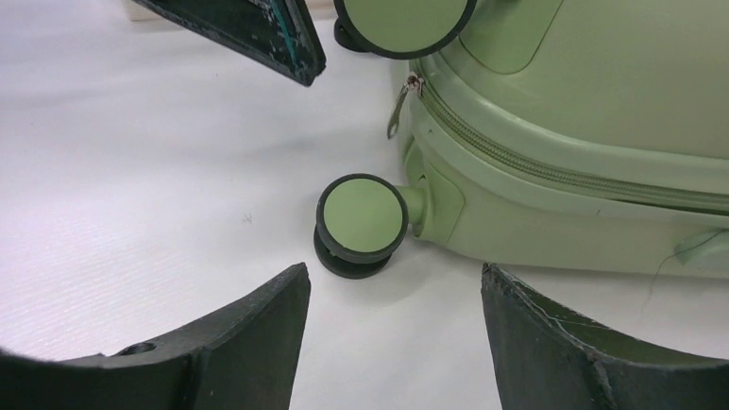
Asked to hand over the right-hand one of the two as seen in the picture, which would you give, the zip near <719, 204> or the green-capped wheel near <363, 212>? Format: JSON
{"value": "the zip"}
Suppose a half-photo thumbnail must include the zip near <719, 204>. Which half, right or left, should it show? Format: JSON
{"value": "right"}
